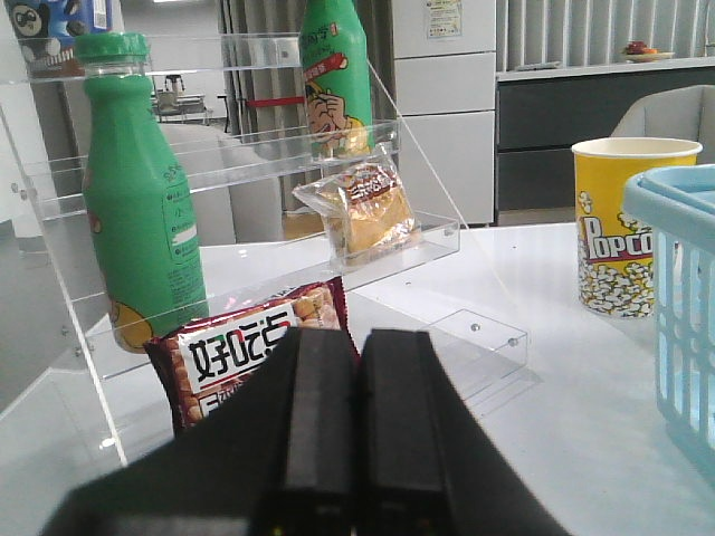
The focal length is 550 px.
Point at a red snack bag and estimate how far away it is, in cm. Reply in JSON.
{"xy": [205, 360], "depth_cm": 33.9}
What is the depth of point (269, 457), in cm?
7.4
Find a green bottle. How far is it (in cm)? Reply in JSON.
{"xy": [135, 184], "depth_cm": 34.1}
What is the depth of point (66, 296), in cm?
34.0
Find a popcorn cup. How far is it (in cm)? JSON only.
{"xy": [615, 240], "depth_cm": 55.8}
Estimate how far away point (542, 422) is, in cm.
43.1
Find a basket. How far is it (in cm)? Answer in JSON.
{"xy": [671, 200], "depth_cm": 32.5}
